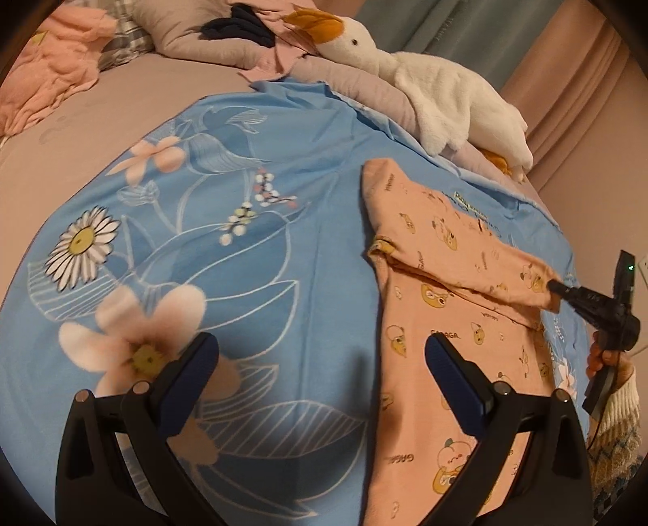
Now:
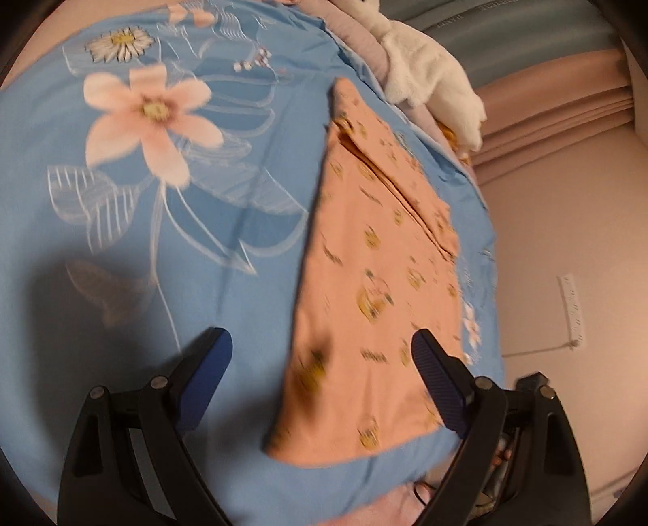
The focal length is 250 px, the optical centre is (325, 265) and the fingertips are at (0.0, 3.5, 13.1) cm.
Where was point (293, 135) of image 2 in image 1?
[330, 304]
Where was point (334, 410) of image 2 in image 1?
out of view
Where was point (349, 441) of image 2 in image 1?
out of view
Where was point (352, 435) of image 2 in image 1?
out of view
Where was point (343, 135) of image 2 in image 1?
[393, 261]
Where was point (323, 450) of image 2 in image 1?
out of view
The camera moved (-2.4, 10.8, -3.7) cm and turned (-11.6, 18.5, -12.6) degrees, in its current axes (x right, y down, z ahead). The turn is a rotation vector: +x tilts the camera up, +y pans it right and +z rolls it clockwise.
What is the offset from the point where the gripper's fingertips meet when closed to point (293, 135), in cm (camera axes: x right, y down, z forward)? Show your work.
In image 1: (330, 304)
Lens distortion: too large to triangulate
Estimated depth ≈ 20.4 cm
Right of the camera ≈ -2.9 cm
Down from the camera ≈ -11.9 cm
From the fingertips = (right, down, depth) − fingertips = (-2.9, -11.9, 20.4) − (0.0, 3.5, 13.1) = (-2.9, -15.4, 7.3) cm
Between the fingers? no
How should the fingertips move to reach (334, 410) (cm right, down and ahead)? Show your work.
In image 1: out of view, so can't triangulate
Estimated depth ≈ 13.2 cm
Right of the camera ≈ 0.6 cm
Down from the camera ≈ 8.8 cm
From the fingertips = (right, down, depth) − fingertips = (0.6, 8.8, 13.2) − (0.0, 3.5, 13.1) = (0.6, 5.3, 0.1) cm
Between the fingers? no
